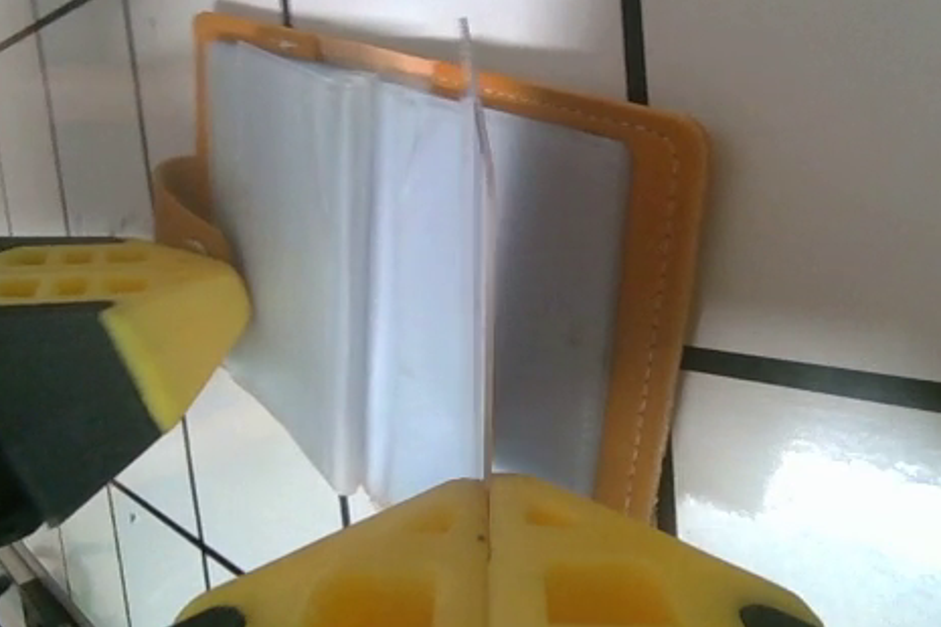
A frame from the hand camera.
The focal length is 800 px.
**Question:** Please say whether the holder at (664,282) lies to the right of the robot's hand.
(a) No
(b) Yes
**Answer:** b

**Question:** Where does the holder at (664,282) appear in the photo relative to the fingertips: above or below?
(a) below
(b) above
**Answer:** b

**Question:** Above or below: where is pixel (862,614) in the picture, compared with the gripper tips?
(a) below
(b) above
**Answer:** a

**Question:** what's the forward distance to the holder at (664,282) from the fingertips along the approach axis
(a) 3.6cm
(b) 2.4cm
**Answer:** a

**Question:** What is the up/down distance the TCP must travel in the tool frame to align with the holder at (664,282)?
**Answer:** Up: 1.1cm

